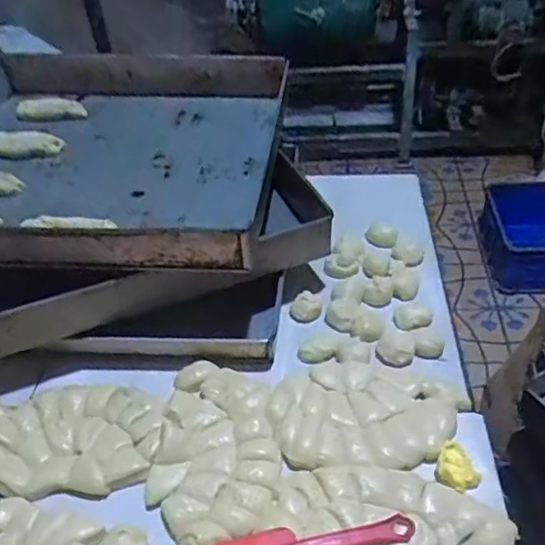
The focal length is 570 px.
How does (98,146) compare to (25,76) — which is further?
(25,76)

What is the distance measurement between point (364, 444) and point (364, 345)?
0.483 ft

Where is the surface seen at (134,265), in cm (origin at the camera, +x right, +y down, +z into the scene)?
(-14.9, -0.5, 63.8)

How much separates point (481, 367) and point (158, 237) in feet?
4.805

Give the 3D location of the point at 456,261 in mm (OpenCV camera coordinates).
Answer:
(710, -36, 2208)

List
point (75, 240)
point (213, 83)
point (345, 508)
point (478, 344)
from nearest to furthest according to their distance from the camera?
1. point (345, 508)
2. point (75, 240)
3. point (213, 83)
4. point (478, 344)

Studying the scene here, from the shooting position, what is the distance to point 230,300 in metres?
0.729

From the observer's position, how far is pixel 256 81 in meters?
0.948

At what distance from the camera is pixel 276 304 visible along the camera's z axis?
0.729m

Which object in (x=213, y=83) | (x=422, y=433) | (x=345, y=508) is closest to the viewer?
(x=345, y=508)

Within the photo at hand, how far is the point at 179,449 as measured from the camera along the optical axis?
0.564m

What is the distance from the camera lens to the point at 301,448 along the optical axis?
56.0cm

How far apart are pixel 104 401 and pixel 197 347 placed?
0.389 feet

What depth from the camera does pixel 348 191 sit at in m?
1.011

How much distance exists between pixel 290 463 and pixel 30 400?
1.022 feet

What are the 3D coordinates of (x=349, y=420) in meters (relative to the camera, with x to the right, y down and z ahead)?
(0.081, 0.155, 0.583)

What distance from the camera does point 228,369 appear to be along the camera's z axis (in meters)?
0.654

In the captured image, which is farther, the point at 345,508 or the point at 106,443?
the point at 106,443

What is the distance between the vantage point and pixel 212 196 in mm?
745

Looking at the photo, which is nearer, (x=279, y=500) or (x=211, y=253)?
(x=279, y=500)

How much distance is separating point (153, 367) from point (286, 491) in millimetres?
249

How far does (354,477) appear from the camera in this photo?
523 millimetres

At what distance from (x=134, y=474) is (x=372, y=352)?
29.9cm
